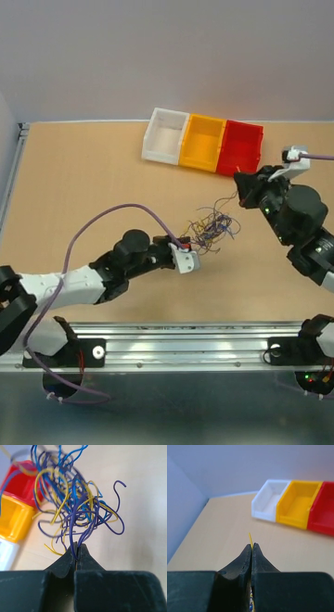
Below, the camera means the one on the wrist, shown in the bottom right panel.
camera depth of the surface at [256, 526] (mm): 581
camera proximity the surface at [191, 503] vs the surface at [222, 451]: surface at [222, 451]
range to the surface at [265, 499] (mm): 626
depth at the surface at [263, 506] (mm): 626
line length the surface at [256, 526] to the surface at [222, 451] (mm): 360
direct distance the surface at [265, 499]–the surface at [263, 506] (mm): 32
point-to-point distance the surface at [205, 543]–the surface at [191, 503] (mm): 344
